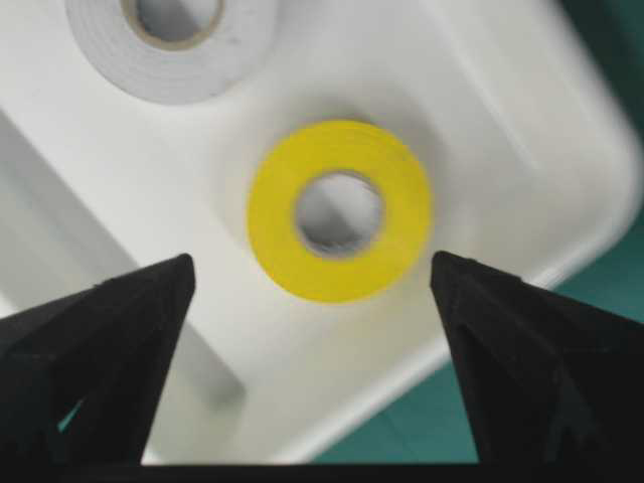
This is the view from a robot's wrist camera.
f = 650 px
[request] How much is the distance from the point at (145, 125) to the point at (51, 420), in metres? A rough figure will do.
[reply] 0.19 metres
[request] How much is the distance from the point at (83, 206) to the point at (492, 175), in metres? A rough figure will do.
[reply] 0.17 metres
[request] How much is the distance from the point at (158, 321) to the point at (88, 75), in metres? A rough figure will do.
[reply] 0.16 metres
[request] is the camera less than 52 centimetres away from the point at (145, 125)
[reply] Yep
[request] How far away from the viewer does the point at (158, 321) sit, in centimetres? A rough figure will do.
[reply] 13 centimetres
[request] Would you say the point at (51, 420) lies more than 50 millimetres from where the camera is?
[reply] Yep
